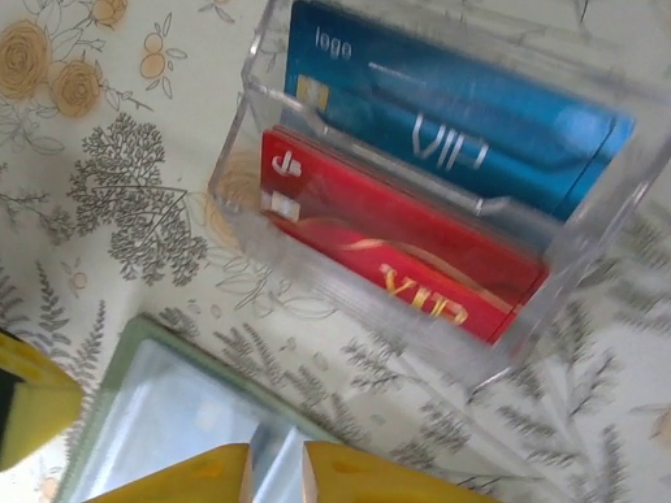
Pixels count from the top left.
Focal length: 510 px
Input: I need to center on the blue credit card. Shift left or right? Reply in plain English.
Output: Aligning the TCP with the blue credit card requires a shift to the right.
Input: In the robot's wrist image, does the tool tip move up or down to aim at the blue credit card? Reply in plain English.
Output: In the camera picture, the vertical way to aim at the blue credit card is up.
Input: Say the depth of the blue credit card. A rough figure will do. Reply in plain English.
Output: The blue credit card has a depth from the camera of 127 millimeters.
